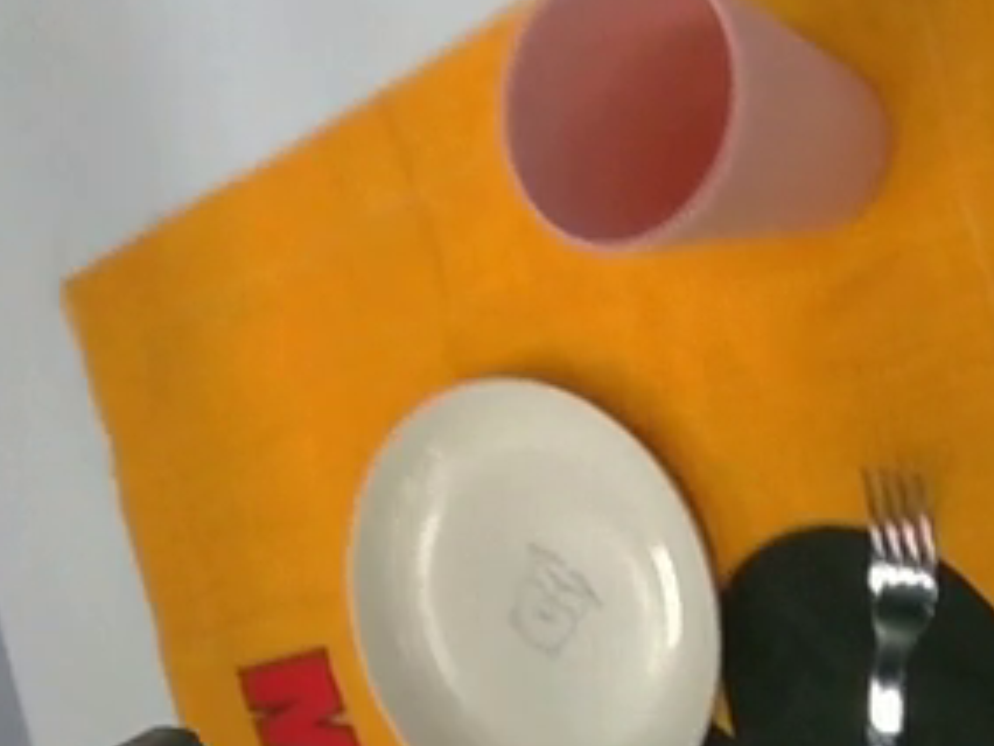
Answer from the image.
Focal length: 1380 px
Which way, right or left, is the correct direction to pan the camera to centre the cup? Right.
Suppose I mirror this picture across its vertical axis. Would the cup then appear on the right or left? Left.
